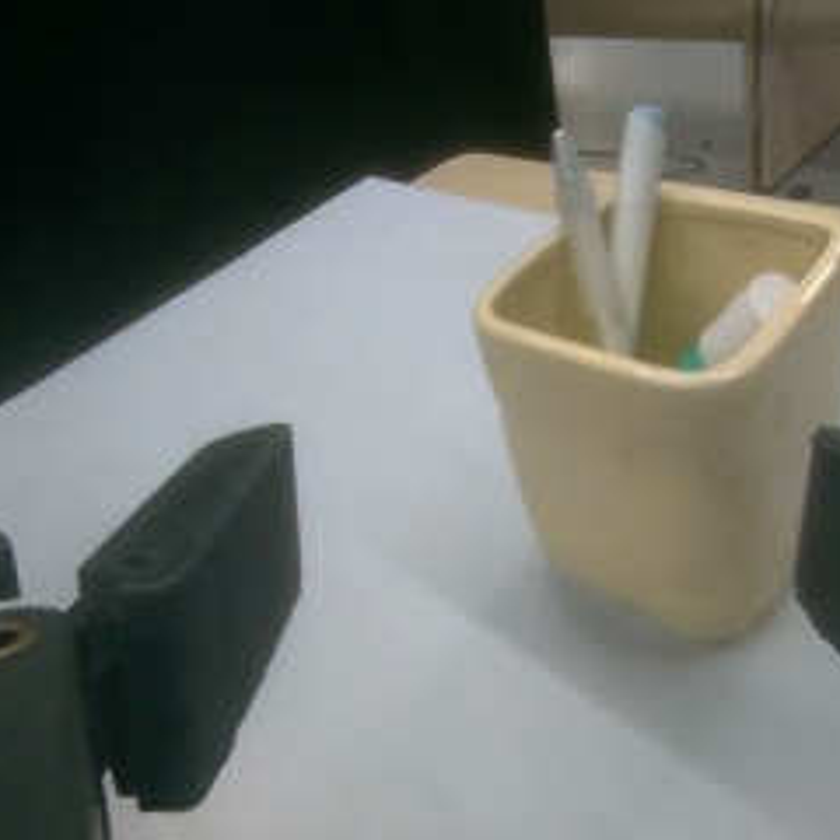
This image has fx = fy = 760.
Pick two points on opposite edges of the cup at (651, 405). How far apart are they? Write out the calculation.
True size ~ 12.9 cm
Edges: (622, 598), (686, 187)
Apparent size = sqrt((686 - 622)**2 + (598 - 187)**2) = 416 px
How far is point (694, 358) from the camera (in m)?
0.232
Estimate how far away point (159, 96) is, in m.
0.856
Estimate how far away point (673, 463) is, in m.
0.184
